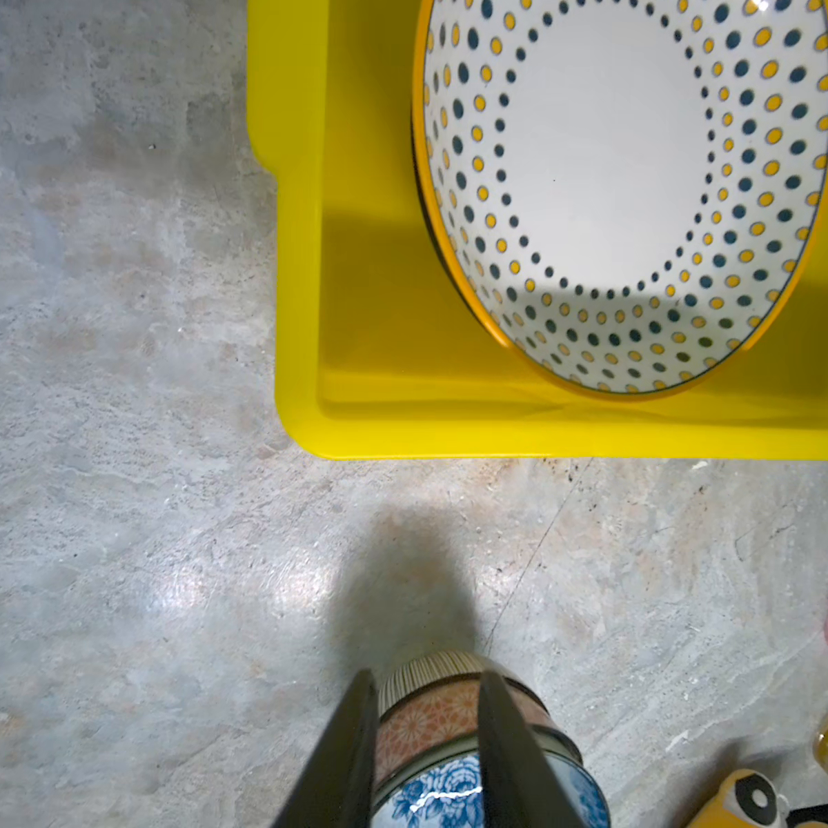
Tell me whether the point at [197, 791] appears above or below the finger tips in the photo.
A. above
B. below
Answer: B
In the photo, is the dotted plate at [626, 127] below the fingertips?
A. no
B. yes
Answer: A
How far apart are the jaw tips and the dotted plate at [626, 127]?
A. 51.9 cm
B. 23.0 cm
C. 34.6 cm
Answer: B
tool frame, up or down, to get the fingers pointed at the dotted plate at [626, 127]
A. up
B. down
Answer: A
